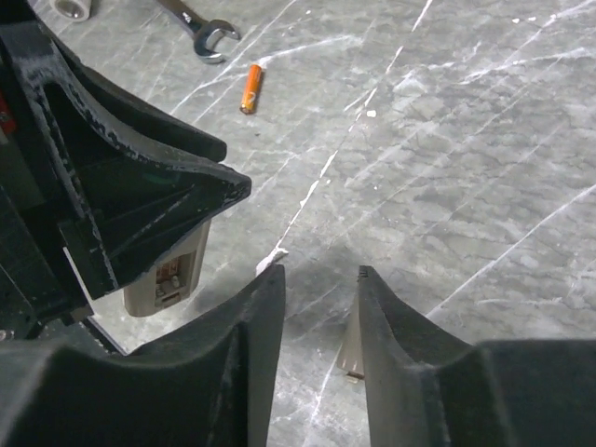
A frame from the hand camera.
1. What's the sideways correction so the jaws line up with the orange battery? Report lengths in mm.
left: 64 mm
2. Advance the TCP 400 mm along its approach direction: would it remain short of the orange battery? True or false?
false
